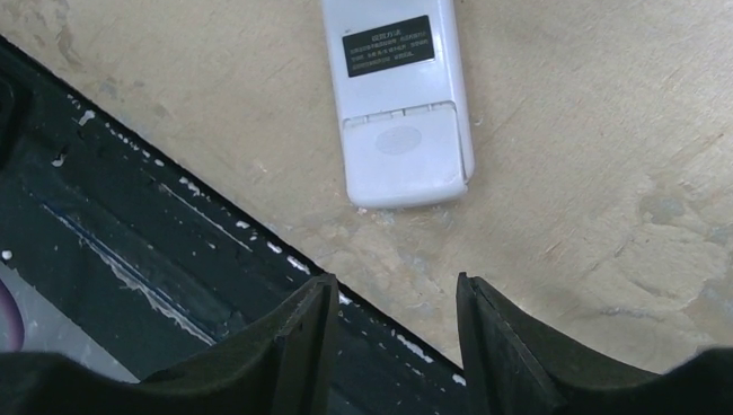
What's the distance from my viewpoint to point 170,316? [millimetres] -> around 263 millimetres
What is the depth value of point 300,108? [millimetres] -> around 230 millimetres
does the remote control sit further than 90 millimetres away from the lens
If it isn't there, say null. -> yes
